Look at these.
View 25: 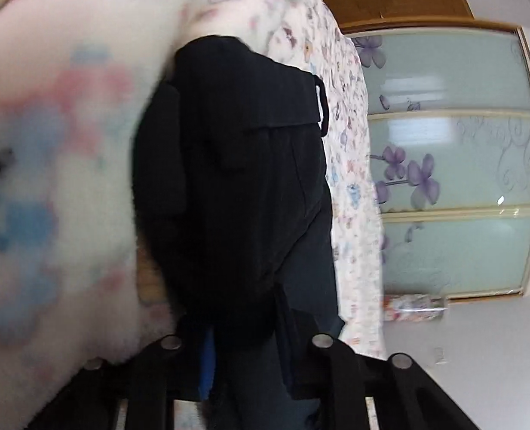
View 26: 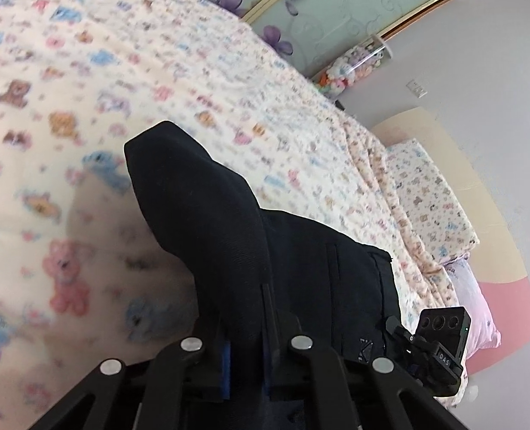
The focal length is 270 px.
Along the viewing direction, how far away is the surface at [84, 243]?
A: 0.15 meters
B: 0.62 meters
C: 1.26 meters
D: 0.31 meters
A: 0.15 meters
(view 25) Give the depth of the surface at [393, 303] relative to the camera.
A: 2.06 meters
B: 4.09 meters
A: 2.06 meters
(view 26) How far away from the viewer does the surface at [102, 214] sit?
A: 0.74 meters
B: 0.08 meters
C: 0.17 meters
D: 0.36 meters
C: 0.17 meters
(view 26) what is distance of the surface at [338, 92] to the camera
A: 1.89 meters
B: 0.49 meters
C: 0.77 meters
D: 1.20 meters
A: 1.89 meters
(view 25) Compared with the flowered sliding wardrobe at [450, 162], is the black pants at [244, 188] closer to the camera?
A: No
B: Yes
B: Yes
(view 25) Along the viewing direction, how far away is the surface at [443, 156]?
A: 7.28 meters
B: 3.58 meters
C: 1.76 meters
C: 1.76 meters
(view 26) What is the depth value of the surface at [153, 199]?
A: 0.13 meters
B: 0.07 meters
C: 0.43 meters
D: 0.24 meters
A: 0.13 meters
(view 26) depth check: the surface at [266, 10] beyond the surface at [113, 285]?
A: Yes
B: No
A: Yes
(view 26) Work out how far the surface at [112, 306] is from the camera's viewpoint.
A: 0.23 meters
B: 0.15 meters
B: 0.15 meters
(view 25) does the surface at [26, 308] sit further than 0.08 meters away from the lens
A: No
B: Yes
A: No
